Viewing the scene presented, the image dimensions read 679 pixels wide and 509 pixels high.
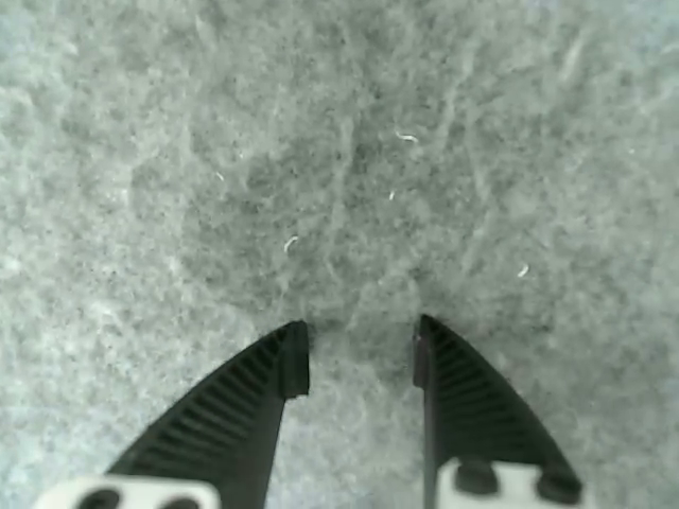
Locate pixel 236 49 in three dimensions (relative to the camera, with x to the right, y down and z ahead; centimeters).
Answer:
(-2.1, -4.4, 10.1)

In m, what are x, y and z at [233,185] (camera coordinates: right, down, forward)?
(-0.024, -0.016, 0.109)

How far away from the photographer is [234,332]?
0.120 meters

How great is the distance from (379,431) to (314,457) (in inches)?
0.76

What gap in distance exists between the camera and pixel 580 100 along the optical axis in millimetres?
103

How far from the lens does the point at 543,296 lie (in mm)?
115

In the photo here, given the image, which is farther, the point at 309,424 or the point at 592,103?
the point at 309,424

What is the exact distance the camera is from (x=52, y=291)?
118 mm

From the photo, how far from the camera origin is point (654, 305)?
115 mm

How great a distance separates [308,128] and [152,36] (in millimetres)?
37

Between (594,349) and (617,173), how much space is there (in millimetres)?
43

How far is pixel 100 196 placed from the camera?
0.111m

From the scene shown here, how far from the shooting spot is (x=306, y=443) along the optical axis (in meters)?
0.128

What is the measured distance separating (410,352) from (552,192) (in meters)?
0.050

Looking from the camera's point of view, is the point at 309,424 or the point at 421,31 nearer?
the point at 421,31

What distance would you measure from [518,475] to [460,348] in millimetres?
36

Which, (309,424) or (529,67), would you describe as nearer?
(529,67)

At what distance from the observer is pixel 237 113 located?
105mm

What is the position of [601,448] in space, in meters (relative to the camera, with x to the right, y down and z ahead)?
(0.070, 0.051, 0.127)

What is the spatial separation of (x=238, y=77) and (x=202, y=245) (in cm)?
3.9

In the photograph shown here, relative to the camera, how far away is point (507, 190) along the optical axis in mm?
108
